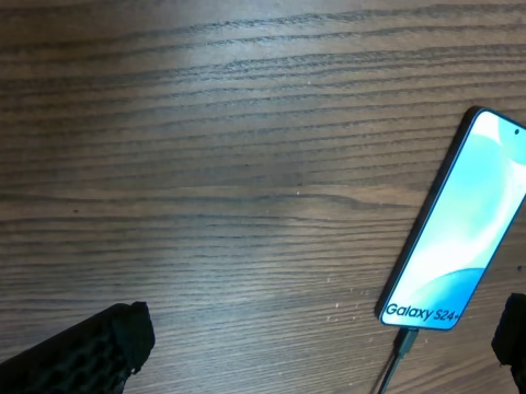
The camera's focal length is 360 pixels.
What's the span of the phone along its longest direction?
15.6 centimetres
